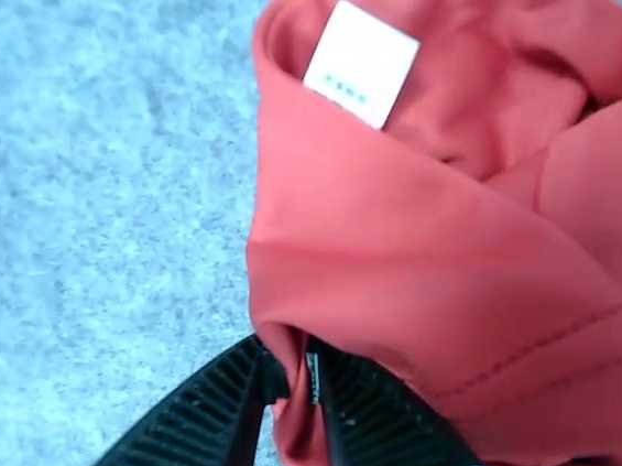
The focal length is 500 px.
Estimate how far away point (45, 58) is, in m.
0.103
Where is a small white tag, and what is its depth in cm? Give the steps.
Position in the image: (362, 60)
Endpoints: (318, 43), (402, 85)
Span in pixels = √((402 - 318)² + (85 - 43)²) = 94 px
Real span ≈ 1.9 cm
Distance from the camera = focal length × real span / span in pixels = 500 × 1.9 / 94 = 10.1 cm
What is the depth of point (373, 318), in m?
0.113
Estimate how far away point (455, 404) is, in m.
0.119
